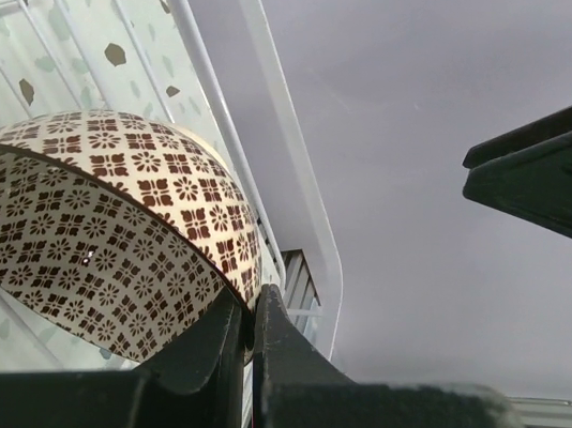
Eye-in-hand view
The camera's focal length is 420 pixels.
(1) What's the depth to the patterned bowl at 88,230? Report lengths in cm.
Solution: 16.7
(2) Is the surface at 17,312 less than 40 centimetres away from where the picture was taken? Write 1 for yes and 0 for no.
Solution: 1
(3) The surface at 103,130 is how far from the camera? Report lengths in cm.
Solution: 10.8
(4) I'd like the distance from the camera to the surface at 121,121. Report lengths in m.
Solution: 0.115
